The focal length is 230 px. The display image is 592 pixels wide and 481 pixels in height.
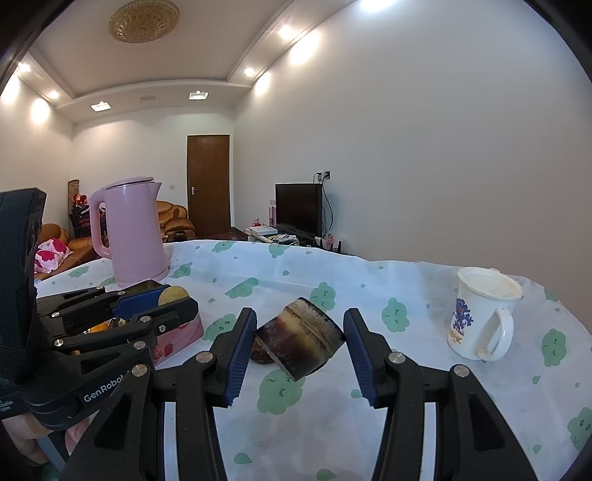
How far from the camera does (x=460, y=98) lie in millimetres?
760

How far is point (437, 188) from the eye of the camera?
1.048 m

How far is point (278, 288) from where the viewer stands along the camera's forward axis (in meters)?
0.396

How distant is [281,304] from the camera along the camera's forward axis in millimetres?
355

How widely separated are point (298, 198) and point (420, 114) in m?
1.295

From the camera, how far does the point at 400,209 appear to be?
129.3 centimetres

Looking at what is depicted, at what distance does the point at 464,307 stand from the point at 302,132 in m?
2.248

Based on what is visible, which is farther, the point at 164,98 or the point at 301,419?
the point at 164,98

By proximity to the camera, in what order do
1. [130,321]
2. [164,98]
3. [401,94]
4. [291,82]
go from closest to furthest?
[130,321] → [401,94] → [291,82] → [164,98]

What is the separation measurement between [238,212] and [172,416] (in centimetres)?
416.5

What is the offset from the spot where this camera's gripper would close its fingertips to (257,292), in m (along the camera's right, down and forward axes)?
(-0.074, 0.028, 0.261)

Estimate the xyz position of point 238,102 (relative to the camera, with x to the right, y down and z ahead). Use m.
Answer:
(-1.174, -2.975, 3.592)

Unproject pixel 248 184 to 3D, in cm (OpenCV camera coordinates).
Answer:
(-79.8, -112.1, 343.4)

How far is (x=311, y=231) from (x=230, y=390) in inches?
73.89

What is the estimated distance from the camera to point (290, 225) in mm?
2209

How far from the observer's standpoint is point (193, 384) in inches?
2.37

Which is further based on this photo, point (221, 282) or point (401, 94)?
point (401, 94)

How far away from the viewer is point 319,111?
1760mm

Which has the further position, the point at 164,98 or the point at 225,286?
the point at 164,98

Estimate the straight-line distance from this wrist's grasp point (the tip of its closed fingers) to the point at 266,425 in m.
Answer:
0.113

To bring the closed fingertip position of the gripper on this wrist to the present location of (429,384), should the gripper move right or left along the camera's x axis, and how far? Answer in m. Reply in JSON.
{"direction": "right", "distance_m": 0.046}

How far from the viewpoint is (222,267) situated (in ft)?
1.489

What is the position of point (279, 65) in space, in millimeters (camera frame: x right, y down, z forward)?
(-262, -2495, 2202)

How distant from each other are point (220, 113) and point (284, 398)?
4.931m

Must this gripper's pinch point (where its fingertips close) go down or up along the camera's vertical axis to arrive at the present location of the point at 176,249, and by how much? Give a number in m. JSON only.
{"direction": "up", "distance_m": 0.050}

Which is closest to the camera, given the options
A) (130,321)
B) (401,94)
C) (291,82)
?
(130,321)

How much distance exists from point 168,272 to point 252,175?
3.076 meters
